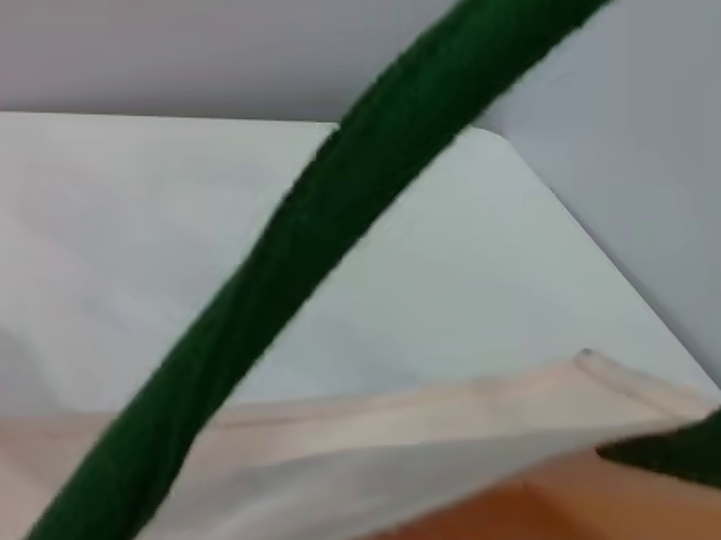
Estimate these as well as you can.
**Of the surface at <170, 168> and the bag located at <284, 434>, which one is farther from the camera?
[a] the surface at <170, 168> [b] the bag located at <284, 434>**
a

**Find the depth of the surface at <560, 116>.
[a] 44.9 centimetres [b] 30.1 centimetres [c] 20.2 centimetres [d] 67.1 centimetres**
d

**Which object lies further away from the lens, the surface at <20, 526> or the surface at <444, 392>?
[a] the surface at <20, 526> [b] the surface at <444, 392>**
b

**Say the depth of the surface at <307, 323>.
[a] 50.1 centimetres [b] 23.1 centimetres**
a

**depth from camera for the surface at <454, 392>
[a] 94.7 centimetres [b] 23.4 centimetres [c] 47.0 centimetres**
c

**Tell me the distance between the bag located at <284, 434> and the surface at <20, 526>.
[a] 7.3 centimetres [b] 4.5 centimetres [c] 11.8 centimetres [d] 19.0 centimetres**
c

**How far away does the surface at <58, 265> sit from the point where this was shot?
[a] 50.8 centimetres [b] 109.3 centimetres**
a

